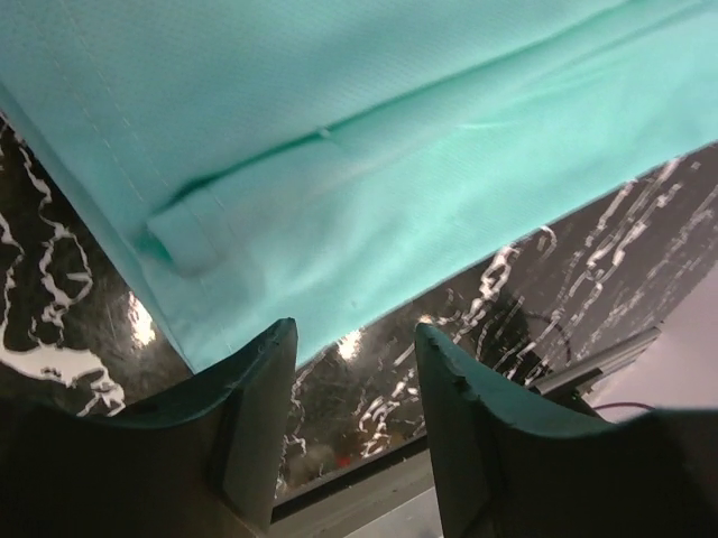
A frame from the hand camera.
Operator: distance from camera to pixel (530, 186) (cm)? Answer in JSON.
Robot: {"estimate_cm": 21.6}
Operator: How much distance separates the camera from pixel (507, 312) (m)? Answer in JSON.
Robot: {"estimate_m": 0.310}
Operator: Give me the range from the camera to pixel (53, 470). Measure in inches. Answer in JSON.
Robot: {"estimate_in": 1.5}
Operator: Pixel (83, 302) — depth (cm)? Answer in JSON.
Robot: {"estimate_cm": 12.7}
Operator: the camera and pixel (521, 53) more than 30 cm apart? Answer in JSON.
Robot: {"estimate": false}
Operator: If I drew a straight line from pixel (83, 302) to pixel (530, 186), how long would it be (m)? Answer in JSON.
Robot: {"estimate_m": 0.195}
